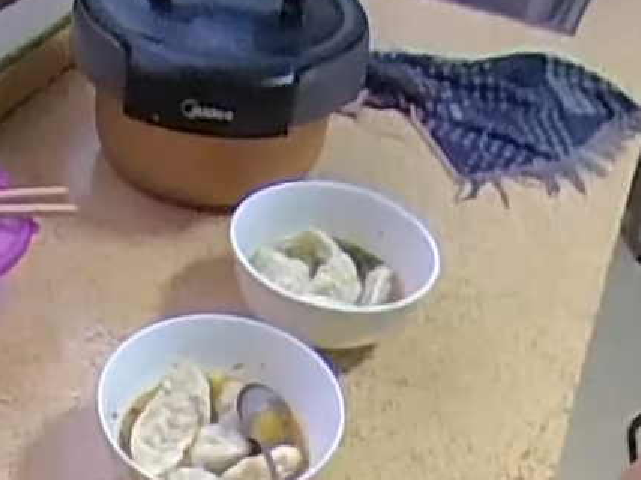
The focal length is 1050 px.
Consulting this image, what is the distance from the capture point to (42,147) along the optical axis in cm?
110.0

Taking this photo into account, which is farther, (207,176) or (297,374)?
(207,176)

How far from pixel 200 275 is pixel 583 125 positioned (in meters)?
0.52

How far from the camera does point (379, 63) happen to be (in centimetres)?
116.7

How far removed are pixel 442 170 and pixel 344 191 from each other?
242 millimetres

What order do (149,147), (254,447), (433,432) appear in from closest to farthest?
1. (254,447)
2. (433,432)
3. (149,147)

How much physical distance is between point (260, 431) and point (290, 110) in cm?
31.1

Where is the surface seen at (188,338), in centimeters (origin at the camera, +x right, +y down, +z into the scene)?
(-9.2, 6.9, 73.0)

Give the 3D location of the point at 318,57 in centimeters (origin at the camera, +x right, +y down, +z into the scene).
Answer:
(-0.2, -15.7, 90.6)

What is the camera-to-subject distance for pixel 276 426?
0.71m

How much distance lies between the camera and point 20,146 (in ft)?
3.57

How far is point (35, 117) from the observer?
3.450ft

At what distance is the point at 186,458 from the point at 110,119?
323 mm

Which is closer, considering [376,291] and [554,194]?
[376,291]

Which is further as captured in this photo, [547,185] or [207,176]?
[547,185]

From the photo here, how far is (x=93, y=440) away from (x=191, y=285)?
0.20 m

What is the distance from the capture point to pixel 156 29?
0.89 meters

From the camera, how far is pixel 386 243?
897 mm

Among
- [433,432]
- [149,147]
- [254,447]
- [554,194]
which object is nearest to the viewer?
[254,447]

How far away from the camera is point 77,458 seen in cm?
72.1

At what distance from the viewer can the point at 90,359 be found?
79.3cm

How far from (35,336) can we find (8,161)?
360mm

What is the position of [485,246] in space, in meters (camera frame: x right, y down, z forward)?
(0.154, 0.006, 1.006)
